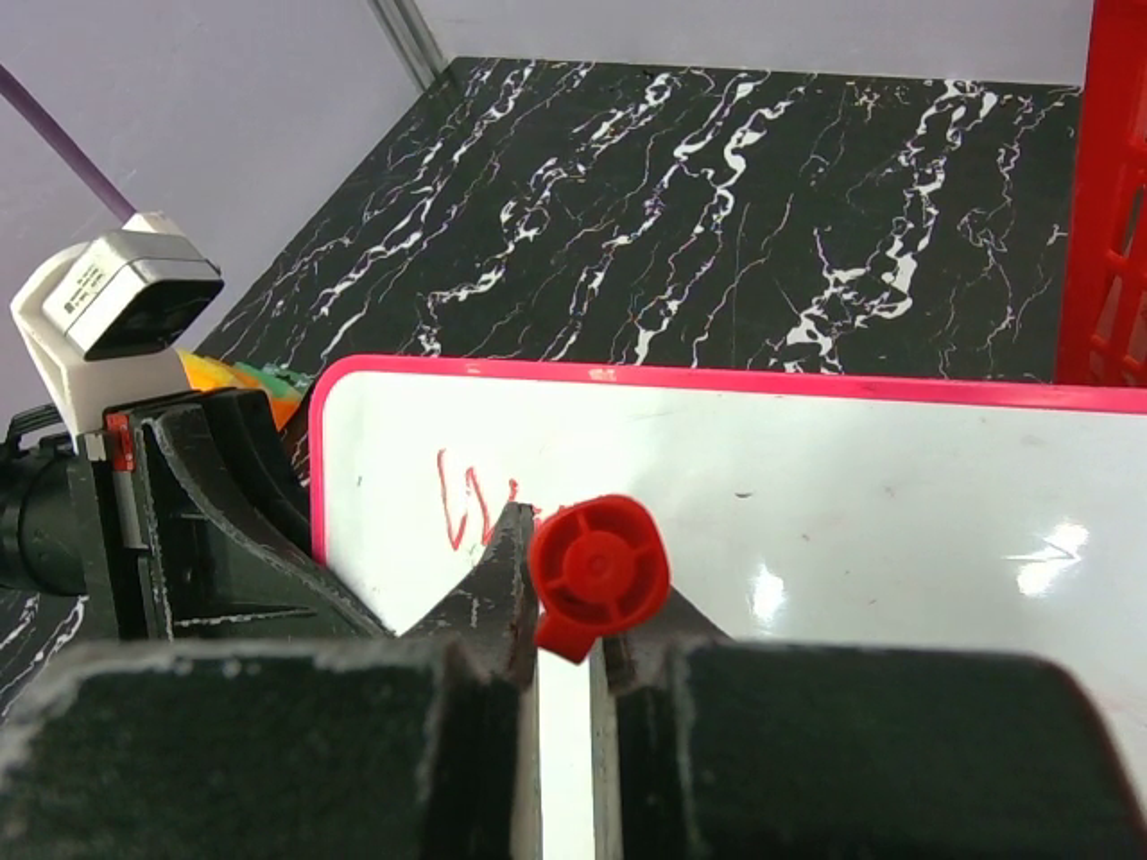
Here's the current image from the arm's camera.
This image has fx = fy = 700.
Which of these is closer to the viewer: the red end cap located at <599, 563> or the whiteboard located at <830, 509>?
Between the red end cap located at <599, 563> and the whiteboard located at <830, 509>, the one more in the foreground is the red end cap.
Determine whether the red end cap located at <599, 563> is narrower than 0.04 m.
yep
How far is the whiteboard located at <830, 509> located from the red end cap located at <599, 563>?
Going straight from the whiteboard located at <830, 509> to the red end cap located at <599, 563> covers 12.9 cm.
